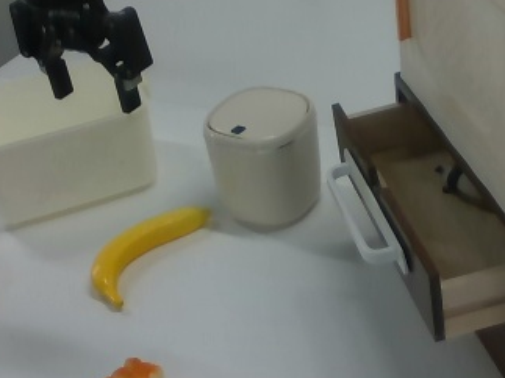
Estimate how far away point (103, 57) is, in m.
0.88
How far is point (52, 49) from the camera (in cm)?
91.6
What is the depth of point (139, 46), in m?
0.87
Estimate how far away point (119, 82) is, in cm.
89.0
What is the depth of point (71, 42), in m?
0.90
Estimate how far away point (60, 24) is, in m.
0.89
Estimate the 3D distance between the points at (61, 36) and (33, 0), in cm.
5.6
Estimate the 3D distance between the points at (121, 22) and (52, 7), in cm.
6.3
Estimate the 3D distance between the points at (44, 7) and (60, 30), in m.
0.05
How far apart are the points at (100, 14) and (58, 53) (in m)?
0.10
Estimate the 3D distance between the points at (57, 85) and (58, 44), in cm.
5.6
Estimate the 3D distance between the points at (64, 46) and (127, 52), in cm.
8.2
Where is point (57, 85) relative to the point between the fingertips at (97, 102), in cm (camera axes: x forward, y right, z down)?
0.9, -4.3, -1.8
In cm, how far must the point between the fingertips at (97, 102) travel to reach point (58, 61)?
5.8
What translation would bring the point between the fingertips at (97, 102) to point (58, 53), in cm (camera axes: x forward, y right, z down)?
0.5, -4.0, -4.9
